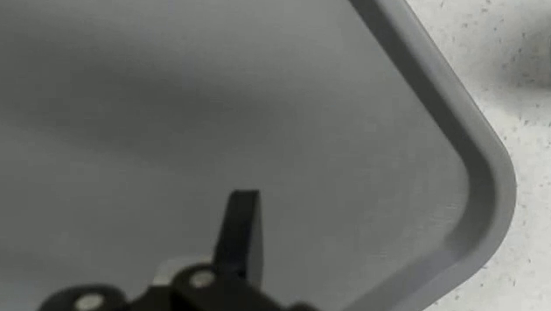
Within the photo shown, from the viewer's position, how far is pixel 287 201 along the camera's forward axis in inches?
13.18

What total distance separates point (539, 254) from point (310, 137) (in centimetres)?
15.4

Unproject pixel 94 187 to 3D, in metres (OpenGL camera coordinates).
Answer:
(-0.090, -0.016, -0.325)

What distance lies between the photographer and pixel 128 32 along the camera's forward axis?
0.981 ft

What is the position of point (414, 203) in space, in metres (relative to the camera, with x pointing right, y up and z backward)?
(0.075, -0.026, -0.340)

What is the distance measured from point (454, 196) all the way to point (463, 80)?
6.4 centimetres

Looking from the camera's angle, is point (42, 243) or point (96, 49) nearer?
point (96, 49)

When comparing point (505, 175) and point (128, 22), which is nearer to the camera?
point (128, 22)

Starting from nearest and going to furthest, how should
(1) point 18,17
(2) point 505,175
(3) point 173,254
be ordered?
(1) point 18,17 → (2) point 505,175 → (3) point 173,254

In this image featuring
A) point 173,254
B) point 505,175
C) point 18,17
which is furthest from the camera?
point 173,254

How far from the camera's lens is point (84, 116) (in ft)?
1.024

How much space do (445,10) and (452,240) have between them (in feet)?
0.411

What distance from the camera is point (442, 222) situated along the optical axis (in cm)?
34.6

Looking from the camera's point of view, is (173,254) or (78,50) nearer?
(78,50)

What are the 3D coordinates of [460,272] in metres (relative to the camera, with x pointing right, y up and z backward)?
(0.100, -0.063, -0.340)

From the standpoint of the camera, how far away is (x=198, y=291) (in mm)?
110

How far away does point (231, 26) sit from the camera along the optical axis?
300 millimetres

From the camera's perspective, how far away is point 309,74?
1.020 ft

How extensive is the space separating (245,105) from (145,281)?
0.364 feet

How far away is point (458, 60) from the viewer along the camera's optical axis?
0.315 meters

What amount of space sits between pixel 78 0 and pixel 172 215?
0.114 metres

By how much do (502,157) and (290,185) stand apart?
0.109 meters

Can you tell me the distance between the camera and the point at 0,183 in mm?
322
